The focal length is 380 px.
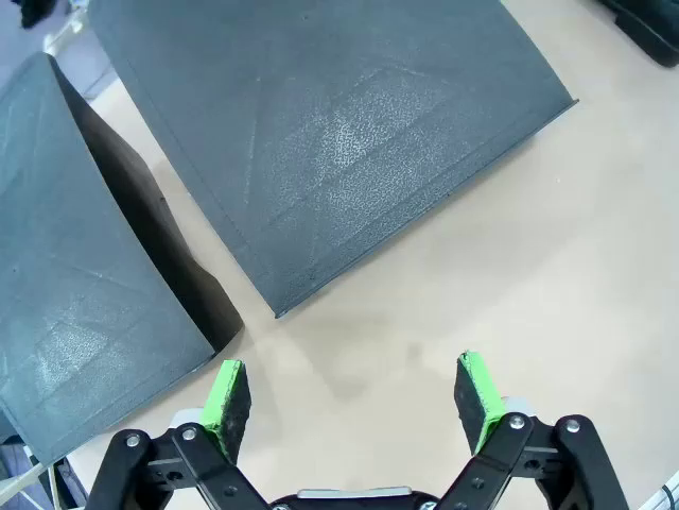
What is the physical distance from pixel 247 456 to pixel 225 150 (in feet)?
0.68

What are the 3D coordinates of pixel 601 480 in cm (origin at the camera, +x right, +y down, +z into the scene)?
(6.3, 5.3, 6.5)

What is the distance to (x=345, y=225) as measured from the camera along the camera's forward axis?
0.630ft

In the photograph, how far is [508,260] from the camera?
0.24m

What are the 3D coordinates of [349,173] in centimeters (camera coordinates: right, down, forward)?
(0.5, -4.3, 19.0)

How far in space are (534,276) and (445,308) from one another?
0.214 feet

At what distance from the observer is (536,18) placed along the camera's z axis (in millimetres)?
253

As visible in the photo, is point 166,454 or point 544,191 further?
point 544,191

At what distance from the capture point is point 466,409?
0.388 feet

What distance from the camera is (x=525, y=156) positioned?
0.24 metres

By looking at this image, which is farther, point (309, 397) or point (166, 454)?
point (309, 397)

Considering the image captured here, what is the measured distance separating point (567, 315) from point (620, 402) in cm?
8.4

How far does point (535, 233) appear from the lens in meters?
0.24

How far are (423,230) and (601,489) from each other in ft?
0.65

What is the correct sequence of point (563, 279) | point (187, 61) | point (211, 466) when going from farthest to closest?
point (563, 279), point (187, 61), point (211, 466)

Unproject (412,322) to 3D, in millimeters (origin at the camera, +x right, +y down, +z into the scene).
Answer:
(47, 41, 242)

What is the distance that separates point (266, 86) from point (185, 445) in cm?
17.0

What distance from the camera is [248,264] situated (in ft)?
0.63

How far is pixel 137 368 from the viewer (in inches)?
7.82

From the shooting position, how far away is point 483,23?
7.12 inches

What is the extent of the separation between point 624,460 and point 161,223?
382 millimetres

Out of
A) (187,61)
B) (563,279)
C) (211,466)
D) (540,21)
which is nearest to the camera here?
(211,466)

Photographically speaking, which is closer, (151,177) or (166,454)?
(166,454)
